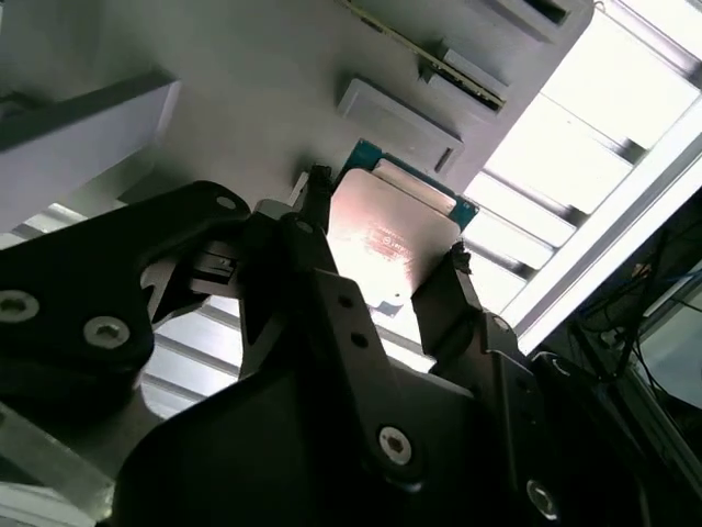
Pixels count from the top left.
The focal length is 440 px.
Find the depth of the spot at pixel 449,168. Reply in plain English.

The depth is 20.1cm.

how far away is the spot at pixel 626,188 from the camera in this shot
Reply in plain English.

22.0cm or so.

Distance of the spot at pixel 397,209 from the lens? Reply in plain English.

Maybe 13.9cm.

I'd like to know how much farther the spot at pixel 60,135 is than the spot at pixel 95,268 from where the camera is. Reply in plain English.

5.5cm farther.

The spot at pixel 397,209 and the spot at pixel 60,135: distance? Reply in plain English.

That's roughly 10.3cm.

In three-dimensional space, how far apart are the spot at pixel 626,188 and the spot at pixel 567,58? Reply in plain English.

roughly 7.5cm

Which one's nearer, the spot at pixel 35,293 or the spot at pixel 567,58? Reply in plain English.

I'd say the spot at pixel 35,293.

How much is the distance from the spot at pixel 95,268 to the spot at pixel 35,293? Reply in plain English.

About 1.1cm apart.

